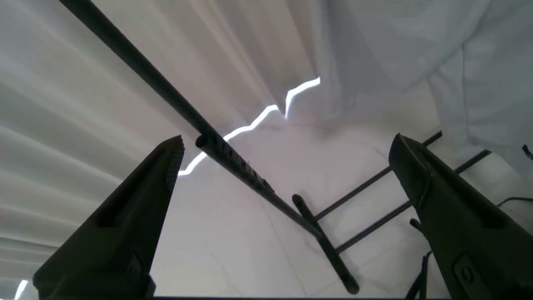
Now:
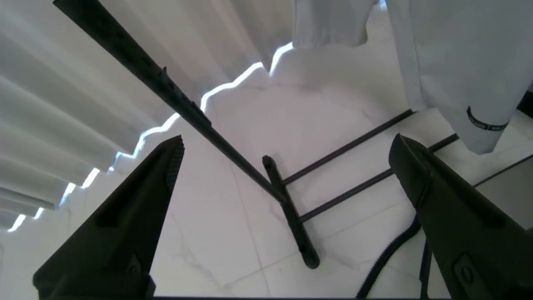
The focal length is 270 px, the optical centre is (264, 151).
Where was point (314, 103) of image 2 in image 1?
[331, 142]
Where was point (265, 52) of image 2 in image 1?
[278, 95]
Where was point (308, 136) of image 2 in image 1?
[330, 173]
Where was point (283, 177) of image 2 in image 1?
[314, 214]
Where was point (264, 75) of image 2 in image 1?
[279, 117]
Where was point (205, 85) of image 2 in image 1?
[223, 128]
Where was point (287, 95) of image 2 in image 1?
[305, 135]
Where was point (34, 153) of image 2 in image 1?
[70, 208]
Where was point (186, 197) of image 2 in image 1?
[223, 236]
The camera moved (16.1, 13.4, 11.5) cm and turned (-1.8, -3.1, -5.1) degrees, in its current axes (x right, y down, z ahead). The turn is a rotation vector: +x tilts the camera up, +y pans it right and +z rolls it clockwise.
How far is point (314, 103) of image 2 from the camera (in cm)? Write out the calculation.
Same point in image 1: (331, 142)
Lens distortion: small
Without the rotation = (331, 142) rotated by (1.8, 3.1, 5.1) degrees = (348, 140)
Shift in y = 140 − 103 = 37 px
Pixels from centre = 140 − 151 = -11 px
Depth = (focal length × move down − pixels from centre × move ahead) / shift = (270 × 13.4 − (-11) × 11.5) / 37 = (3618 − (-126.5)) / 37 = 3744.5 / 37 = 101.2 cm
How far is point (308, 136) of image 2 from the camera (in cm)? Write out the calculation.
Same point in image 1: (330, 173)
Lens distortion: small
Without the rotation = (330, 173) rotated by (1.8, 3.1, 5.1) degrees = (344, 171)
Shift in x = 344 − 308 = 36 px
Pixels from centre = 344 − 264 = 80 px
Depth = (focal length × move right − pixels from centre × move ahead) / shift = (270 × 16.1 − 80 × 11.5) / 36 = (4347 − 920) / 36 = 3427 / 36 = 95.2 cm
